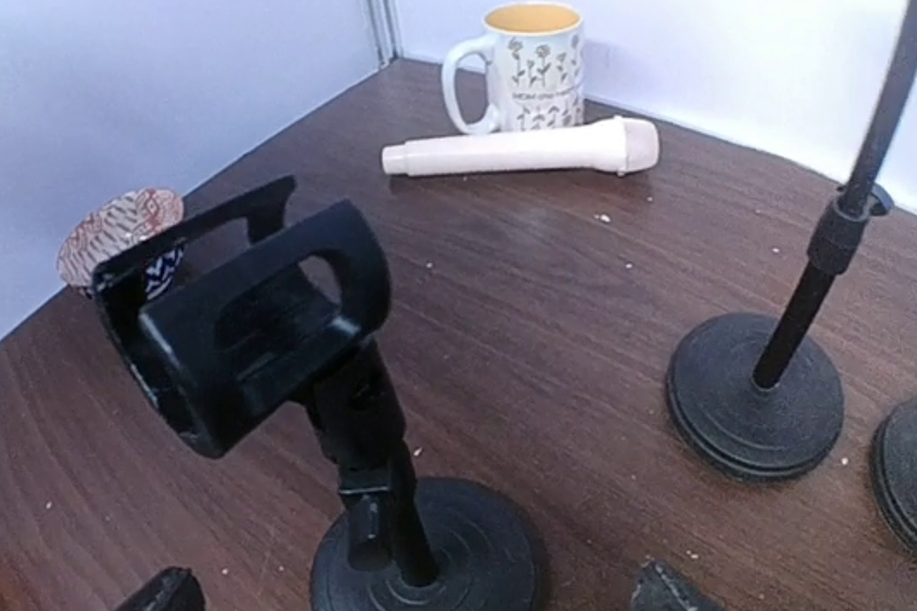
### Measuring the cream microphone's sideways offset from the gripper along the camera's right-to-left axis, is it negative or positive?
[A] positive [B] negative
[B]

### If this photo were flipped vertically, which side would the cream microphone be on, left or right?
[A] right [B] left
[A]

### Relative to the mug, does the gripper go away from or toward it when sliding slightly right in the camera's view?
[A] toward [B] away from
[A]

